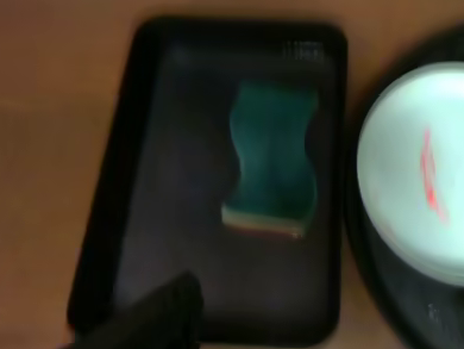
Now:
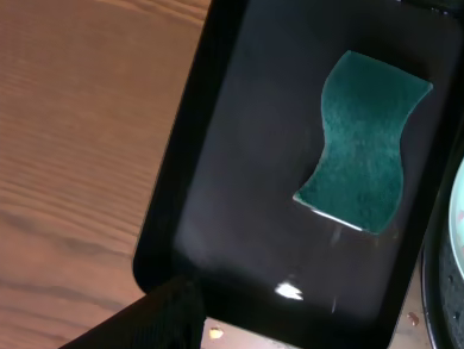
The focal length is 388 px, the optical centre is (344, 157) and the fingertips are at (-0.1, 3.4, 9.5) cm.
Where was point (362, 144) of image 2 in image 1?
[271, 154]
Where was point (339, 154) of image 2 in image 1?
[254, 167]
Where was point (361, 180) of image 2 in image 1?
[277, 183]
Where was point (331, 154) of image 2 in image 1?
[247, 168]
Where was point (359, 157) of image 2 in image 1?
[271, 165]
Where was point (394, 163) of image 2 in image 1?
[303, 162]
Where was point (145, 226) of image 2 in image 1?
[76, 282]
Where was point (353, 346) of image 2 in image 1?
[307, 331]
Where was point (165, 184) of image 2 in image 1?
[96, 240]
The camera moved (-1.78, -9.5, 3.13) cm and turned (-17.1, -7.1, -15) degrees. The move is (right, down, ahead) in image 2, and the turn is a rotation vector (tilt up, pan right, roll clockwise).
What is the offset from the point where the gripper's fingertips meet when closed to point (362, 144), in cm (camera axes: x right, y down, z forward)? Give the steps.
Match in image 1: (271, 154)
Lens distortion: small
Without the rotation = (271, 154) rotated by (17.1, 7.1, 15) degrees = (336, 23)
Shift in y = 23 - 144 = -121 px
Pixels from centre = 23 - 157 = -134 px
Depth = (focal length * move down - pixels from centre * move ahead) / shift = (388 * (-9.5) - (-134) * 3.13) / (-121) = (-3686 - (-419.42)) / (-121) = -3266.58 / (-121) = 27.0 cm
Right of the camera = (x - centre x) * depth / focal length = (362 - 344) * 27.0 / 388 = 1.3 cm
Down from the camera = (y - centre y) * depth / focal length = (144 - 157) * 27.0 / 388 = -0.9 cm
Offset = (right, down, depth) - fingertips = (1.3, -0.9, 27.0) - (-0.1, 3.4, 9.5) = (1.4, -4.3, 17.5) cm
Would closing now pinch that exact spot? no
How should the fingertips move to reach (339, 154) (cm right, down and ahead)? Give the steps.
Match in image 1: (254, 167)
Lens distortion: small
Without the rotation = (254, 167) rotated by (17.1, 7.1, 15) degrees = (316, 32)
Shift in y = 32 - 154 = -122 px
Pixels from centre = 32 - 157 = -125 px
Depth = (focal length * move down - pixels from centre * move ahead) / shift = (388 * (-9.5) - (-125) * 3.13) / (-122) = (-3686 - (-391.25)) / (-122) = -3294.75 / (-122) = 27.0 cm
Right of the camera = (x - centre x) * depth / focal length = (339 - 344) * 27.0 / 388 = -0.3 cm
Down from the camera = (y - centre y) * depth / focal length = (154 - 157) * 27.0 / 388 = -0.2 cm
Offset = (right, down, depth) - fingertips = (-0.3, -0.2, 27.0) - (-0.1, 3.4, 9.5) = (-0.2, -3.6, 17.5) cm
Would closing now pinch that exact spot? no
